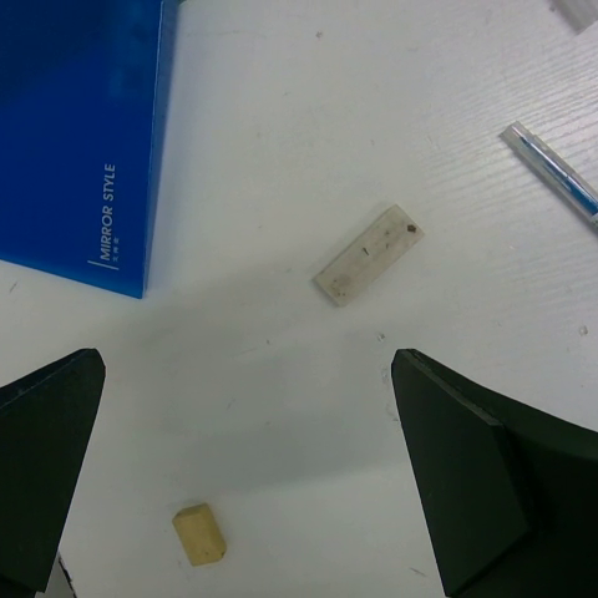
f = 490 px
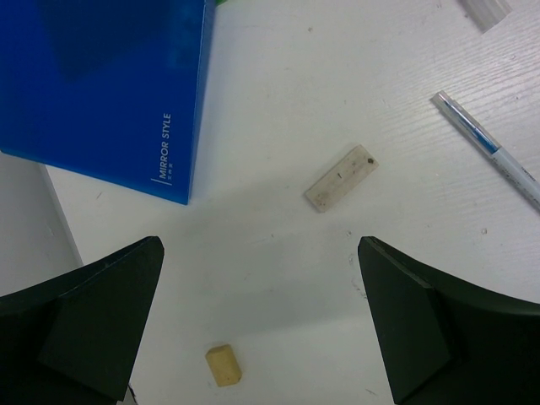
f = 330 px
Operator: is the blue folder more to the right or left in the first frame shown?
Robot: left
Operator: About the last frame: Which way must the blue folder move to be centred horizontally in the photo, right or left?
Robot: right
